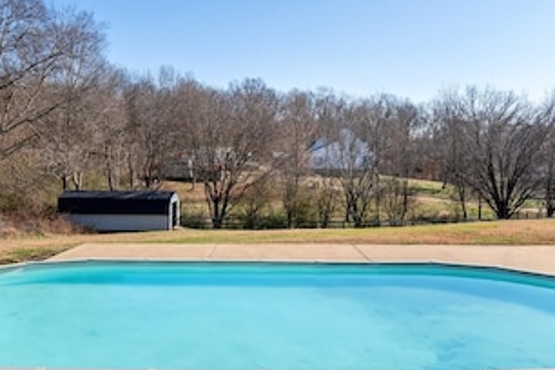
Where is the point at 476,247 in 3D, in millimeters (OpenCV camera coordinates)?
(4344, 1328, 12237)

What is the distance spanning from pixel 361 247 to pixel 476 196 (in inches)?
973

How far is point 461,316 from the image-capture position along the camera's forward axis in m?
8.79

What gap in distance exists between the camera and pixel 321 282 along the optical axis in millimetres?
10119

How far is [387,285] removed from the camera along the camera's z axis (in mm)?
10065

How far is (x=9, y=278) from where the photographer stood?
9818 millimetres

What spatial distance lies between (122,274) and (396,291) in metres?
5.06

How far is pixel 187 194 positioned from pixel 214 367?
28.3m

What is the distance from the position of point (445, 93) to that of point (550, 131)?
635 cm

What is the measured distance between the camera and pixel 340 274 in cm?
1013

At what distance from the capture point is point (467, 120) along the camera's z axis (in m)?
32.8

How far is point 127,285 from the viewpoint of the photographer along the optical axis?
10194mm

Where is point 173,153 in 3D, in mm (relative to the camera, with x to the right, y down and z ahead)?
(-6302, -1990, 32291)

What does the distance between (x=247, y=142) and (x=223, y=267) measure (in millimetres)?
20329

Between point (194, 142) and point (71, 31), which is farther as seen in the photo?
point (194, 142)

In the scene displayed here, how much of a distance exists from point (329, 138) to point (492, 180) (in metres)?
10.6

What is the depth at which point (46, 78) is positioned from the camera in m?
19.8

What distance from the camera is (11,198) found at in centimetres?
2019

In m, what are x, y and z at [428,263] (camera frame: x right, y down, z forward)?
(2.78, 1.42, 10.29)
